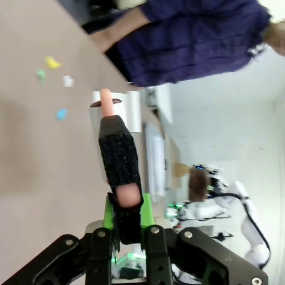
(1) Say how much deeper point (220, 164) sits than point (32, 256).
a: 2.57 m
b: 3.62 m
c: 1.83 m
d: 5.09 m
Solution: b
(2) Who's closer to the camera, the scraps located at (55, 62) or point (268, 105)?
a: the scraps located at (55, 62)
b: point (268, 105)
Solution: a
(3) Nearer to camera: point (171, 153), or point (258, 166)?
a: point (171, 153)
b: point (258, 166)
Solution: a
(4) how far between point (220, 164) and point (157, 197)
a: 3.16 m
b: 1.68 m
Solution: a
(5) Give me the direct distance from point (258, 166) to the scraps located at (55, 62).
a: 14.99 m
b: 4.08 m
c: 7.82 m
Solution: b
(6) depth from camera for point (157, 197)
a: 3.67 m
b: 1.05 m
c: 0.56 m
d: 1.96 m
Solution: b
